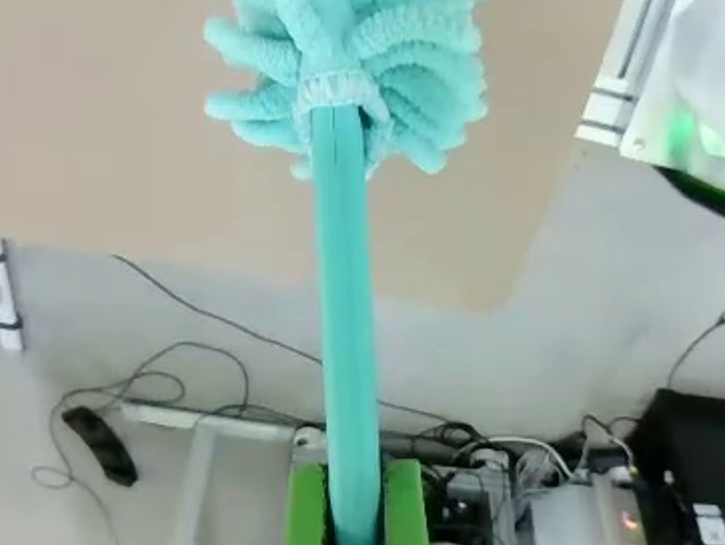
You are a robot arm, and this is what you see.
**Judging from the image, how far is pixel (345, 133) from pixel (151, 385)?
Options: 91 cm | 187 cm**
187 cm

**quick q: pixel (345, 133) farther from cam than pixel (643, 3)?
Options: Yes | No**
No

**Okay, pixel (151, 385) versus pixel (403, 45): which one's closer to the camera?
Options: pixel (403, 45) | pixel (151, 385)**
pixel (403, 45)

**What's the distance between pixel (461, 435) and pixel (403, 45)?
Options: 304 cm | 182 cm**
182 cm

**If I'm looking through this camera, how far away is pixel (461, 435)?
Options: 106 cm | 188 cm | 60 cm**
188 cm

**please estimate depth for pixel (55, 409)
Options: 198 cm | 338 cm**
198 cm

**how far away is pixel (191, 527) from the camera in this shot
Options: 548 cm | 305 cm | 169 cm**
169 cm

